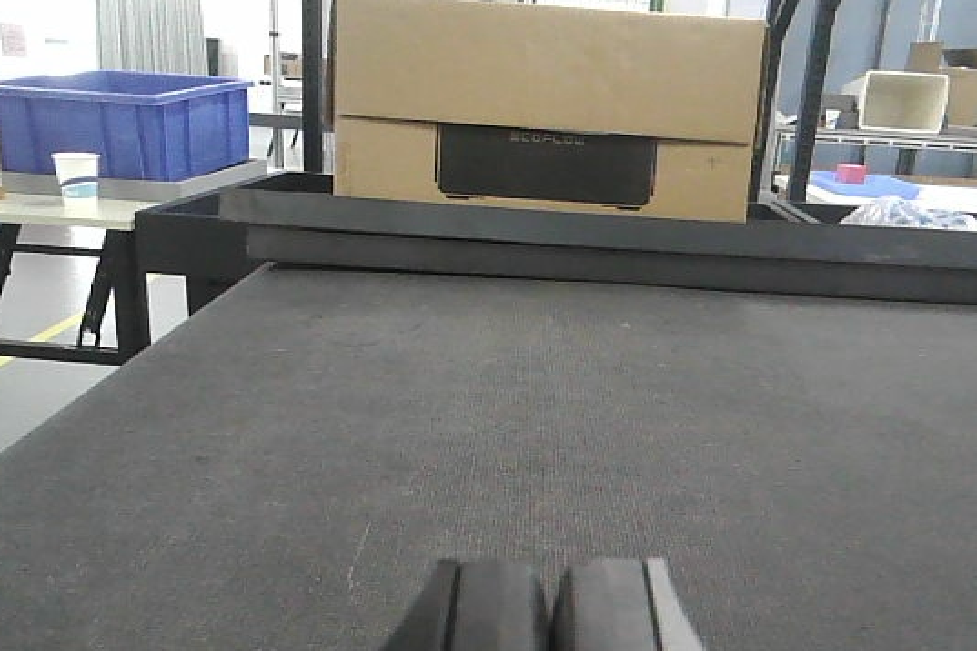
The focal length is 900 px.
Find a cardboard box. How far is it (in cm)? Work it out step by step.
Location: (546, 102)
Opposite edges: (331, 93), (756, 121)
Size in the image = √((756 - 331)² + (121 - 93)²) = 426 px
Actual size ≈ 45.5 cm
Depth = focal length × actual size / size in the image = 900 × 45.5 / 426 = 96.1 cm
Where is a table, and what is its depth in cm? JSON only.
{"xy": [519, 404], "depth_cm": 62.3}
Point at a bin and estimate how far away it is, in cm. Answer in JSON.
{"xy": [119, 120], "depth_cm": 142.8}
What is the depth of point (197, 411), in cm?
59.3
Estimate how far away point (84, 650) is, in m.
0.36
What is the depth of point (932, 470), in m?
0.56
